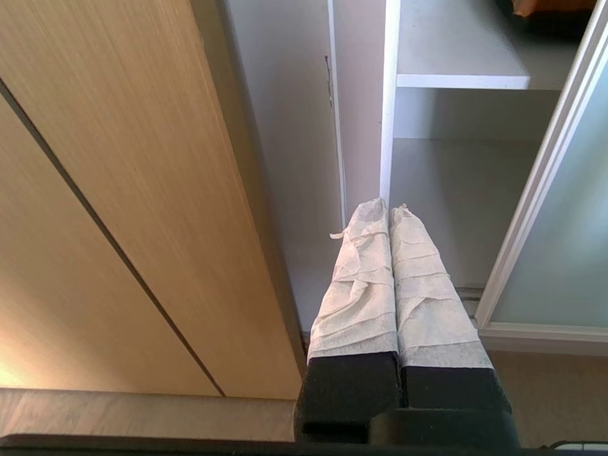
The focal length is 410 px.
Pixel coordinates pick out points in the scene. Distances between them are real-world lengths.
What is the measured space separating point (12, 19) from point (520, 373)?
2.971 ft

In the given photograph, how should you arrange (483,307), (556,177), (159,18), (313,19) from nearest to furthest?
1. (159,18)
2. (313,19)
3. (556,177)
4. (483,307)

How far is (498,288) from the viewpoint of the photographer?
64.7 cm

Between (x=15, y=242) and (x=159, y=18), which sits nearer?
(x=159, y=18)

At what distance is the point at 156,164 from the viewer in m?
0.306

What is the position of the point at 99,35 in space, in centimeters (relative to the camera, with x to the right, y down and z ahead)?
(-11.3, -10.7, 24.0)

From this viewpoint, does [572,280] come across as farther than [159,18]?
Yes

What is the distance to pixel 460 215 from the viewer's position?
91.3 centimetres

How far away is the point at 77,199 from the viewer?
336mm

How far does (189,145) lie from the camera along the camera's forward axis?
29.2 centimetres

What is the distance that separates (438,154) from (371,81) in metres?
0.699

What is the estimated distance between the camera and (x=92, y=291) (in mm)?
431

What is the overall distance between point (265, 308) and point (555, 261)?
458mm

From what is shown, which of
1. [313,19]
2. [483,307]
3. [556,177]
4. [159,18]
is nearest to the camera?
[159,18]

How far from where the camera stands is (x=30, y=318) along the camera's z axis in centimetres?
48.4

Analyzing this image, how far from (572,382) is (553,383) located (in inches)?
1.48

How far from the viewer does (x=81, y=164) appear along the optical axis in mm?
310

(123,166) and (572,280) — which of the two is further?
(572,280)

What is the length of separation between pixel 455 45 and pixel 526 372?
643mm

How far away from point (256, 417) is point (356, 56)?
65.0 centimetres

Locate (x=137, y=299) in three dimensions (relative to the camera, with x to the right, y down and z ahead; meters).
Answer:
(-0.170, 0.074, 0.439)

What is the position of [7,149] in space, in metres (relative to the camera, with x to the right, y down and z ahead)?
(-0.203, -0.054, 0.302)

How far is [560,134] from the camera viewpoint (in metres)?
0.428
